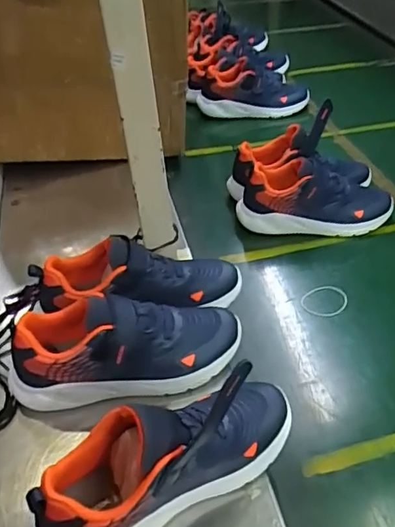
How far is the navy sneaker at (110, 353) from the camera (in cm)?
56.4
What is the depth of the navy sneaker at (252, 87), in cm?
113.7
